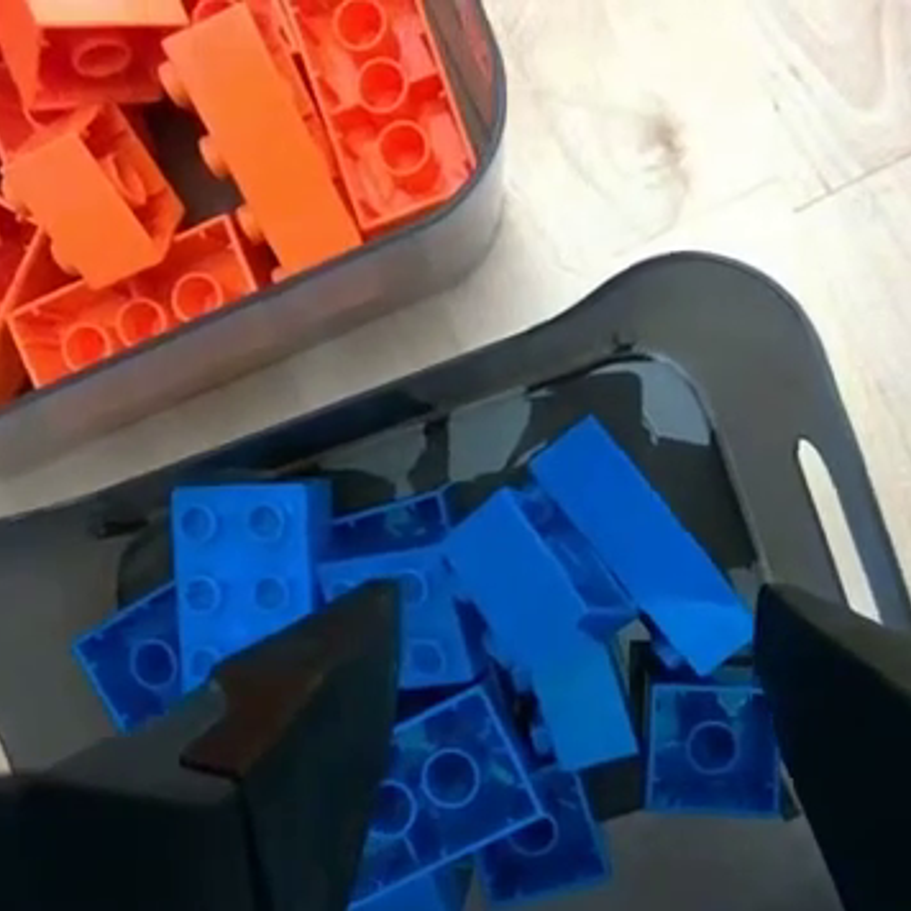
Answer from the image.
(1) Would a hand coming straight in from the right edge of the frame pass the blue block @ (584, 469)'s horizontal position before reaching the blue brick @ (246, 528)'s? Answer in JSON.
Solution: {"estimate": "yes"}
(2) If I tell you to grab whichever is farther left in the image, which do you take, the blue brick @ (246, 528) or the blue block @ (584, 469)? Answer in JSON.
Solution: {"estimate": "the blue brick"}
